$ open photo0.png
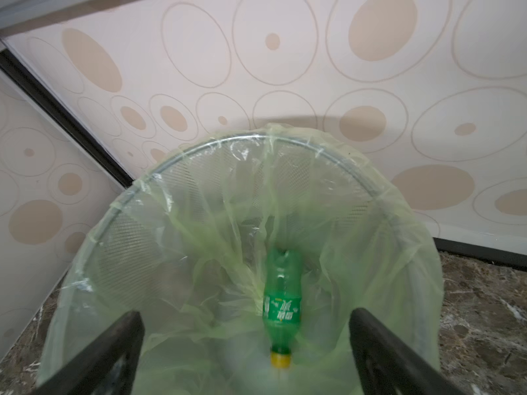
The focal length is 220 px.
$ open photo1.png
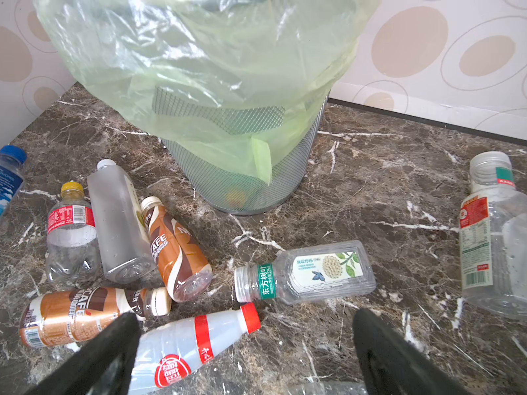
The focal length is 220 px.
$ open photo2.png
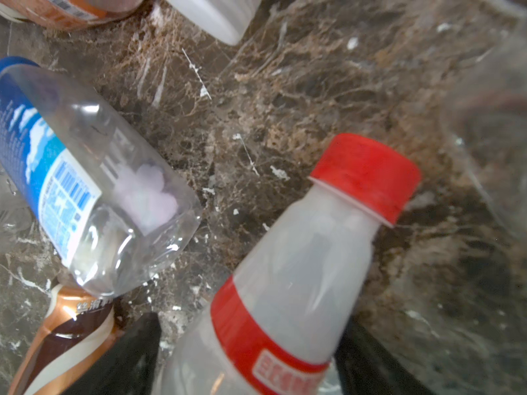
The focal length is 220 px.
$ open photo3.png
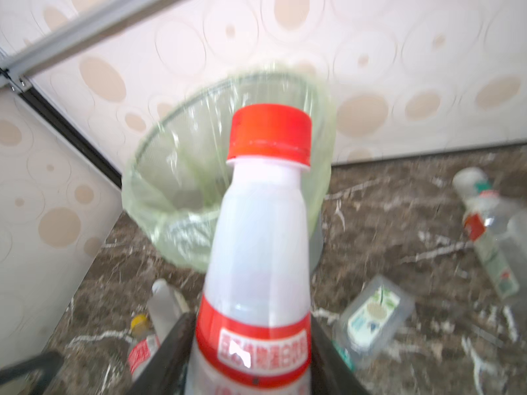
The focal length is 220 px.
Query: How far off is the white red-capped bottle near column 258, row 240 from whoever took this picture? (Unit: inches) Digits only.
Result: 2.6
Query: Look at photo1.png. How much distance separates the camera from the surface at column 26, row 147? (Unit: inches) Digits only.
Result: 17.5
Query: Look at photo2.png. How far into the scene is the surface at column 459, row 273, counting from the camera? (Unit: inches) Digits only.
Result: 3.3
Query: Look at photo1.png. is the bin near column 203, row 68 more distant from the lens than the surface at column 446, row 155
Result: No
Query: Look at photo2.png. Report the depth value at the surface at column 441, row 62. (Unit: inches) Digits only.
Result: 3.2
